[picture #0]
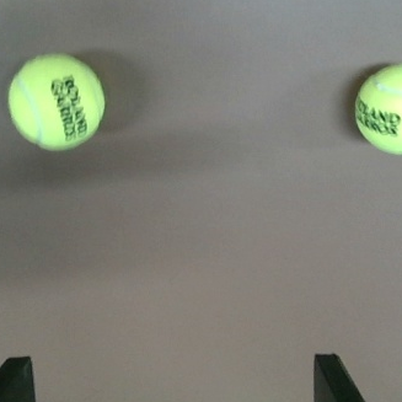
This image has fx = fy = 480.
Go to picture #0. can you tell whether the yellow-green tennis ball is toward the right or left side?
left
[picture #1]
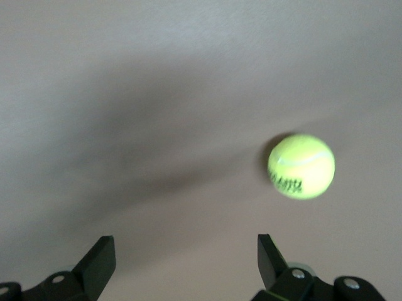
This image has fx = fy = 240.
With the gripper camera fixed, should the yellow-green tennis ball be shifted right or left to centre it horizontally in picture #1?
left
